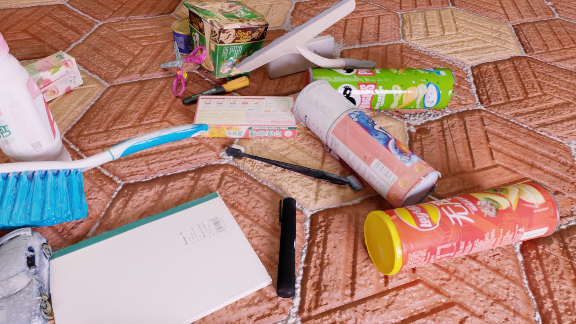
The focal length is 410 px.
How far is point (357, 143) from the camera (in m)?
0.519
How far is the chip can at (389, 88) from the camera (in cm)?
67.7
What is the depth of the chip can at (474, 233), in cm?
47.8
